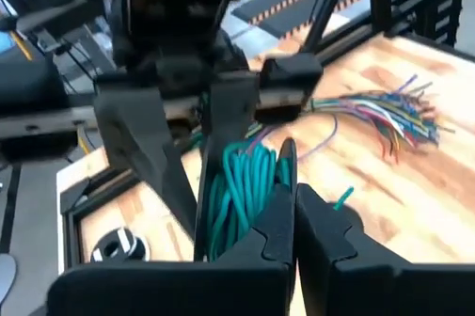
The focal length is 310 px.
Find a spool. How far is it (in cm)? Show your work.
Pixel: (122, 246)
Edge pixels: (95, 245), (146, 243)
Apparent size = √((146 − 95)² + (245 − 243)²) = 51 px
True size ≈ 7.1 cm
Distance = focal length × true size / apparent size = 310 × 7.1 / 51 = 43.2 cm
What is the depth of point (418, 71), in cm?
54.8
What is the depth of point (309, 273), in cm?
7.9
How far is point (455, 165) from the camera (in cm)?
40.8
